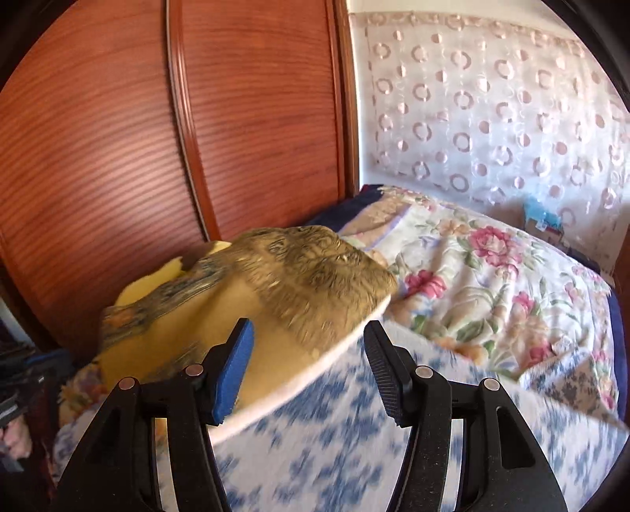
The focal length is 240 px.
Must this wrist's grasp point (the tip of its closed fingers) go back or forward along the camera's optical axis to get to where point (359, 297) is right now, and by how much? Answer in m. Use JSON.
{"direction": "forward", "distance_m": 0.091}

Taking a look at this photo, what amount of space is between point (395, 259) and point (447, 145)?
130.3cm

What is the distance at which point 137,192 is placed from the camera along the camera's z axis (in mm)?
532

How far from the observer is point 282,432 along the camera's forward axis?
0.17 metres

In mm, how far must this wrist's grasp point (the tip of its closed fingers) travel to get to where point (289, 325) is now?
77

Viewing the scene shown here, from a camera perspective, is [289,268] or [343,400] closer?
[343,400]

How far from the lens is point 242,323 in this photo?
0.355ft

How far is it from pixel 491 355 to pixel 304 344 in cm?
52.4

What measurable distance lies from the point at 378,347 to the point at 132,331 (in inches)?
9.70

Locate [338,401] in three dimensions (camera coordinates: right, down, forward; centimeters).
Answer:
(2.6, 12.3, 18.6)

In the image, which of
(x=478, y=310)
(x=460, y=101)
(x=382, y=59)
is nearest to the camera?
(x=478, y=310)

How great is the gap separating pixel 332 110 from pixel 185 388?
3.646 feet

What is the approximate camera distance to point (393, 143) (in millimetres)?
1741

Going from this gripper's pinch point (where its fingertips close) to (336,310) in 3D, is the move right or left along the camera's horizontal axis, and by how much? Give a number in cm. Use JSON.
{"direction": "right", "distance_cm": 2.3}

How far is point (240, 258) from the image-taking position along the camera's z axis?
260 mm

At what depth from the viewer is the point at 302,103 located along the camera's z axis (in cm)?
78.8

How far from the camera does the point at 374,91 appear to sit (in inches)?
61.79

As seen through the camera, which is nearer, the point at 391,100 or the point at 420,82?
the point at 420,82

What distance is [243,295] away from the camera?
224mm

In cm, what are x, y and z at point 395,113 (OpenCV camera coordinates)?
(68.6, -117.1, 157.3)

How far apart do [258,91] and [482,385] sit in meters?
0.86

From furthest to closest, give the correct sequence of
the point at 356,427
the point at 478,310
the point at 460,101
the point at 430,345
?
the point at 460,101, the point at 478,310, the point at 430,345, the point at 356,427

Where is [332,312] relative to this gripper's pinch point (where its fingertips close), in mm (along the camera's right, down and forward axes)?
(20, 8, 80)

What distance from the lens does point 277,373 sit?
0.591 feet

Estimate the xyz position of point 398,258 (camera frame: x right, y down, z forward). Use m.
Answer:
(0.298, -0.008, 0.771)

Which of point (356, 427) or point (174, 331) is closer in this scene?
point (356, 427)

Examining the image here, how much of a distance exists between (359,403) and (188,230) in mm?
707
